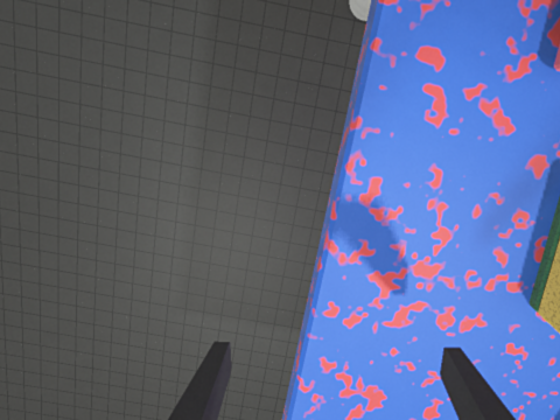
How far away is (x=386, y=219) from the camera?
0.15m

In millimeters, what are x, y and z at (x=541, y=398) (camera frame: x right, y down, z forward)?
(123, 89, 163)

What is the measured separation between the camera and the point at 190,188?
1084 millimetres

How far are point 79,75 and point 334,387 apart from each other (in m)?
1.11

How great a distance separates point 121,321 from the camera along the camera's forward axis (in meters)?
1.23

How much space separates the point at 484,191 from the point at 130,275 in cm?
119.0

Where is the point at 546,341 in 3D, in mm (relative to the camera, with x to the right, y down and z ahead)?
(119, 59, 155)

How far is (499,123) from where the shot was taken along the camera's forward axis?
0.13m

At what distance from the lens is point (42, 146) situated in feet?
3.57

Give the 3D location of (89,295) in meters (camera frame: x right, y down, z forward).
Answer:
(-0.592, 0.269, 1.212)

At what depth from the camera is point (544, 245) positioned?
0.14 metres

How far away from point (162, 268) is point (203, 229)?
18.7 centimetres

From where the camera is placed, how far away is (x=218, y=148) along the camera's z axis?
1044mm

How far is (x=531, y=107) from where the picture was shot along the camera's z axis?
0.13 m

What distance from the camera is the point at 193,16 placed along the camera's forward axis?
0.96 meters

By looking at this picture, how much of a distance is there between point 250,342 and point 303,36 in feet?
3.04

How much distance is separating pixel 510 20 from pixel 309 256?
1.01 meters
